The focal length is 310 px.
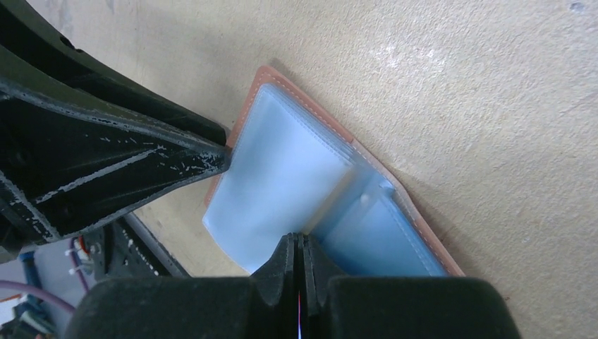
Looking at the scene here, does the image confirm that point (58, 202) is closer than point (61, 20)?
Yes

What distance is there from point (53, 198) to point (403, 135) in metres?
0.144

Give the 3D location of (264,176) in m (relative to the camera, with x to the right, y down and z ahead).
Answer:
(-0.020, 0.001, 0.152)

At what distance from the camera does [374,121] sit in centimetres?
12.3

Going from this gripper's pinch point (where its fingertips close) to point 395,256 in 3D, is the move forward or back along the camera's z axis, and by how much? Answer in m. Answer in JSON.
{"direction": "back", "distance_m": 0.028}

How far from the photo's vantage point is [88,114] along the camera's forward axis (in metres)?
0.114

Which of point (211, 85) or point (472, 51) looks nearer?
point (472, 51)

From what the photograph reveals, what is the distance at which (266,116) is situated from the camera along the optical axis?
14.4cm

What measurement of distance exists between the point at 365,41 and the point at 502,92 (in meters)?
0.052

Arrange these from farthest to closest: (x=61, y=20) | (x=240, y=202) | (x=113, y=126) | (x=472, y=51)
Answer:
1. (x=61, y=20)
2. (x=240, y=202)
3. (x=113, y=126)
4. (x=472, y=51)

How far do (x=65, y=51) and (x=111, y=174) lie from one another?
0.054 meters

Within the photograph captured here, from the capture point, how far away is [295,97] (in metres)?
0.144

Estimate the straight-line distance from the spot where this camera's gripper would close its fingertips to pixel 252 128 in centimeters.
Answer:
5.4

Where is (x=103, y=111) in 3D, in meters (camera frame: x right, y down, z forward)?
(-0.078, -0.024, 0.117)

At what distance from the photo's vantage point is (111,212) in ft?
0.453

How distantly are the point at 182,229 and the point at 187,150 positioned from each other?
0.120 metres

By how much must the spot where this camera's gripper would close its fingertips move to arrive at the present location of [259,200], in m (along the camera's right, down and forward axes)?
(-0.021, -0.012, 0.009)

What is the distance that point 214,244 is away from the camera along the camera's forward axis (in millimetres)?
217

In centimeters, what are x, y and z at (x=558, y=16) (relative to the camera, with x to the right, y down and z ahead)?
(7.0, -4.3, 8.3)

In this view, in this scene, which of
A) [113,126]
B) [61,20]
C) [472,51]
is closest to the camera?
[472,51]

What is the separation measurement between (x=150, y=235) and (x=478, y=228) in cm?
27.7

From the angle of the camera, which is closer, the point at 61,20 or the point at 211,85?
the point at 211,85

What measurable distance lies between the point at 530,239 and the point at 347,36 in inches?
3.86

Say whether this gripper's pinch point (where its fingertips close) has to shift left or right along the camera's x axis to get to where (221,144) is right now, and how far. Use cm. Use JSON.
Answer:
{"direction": "left", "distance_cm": 4.5}

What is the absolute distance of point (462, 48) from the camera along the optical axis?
0.099m

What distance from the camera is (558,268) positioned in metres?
0.094

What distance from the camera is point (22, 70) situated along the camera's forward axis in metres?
0.102
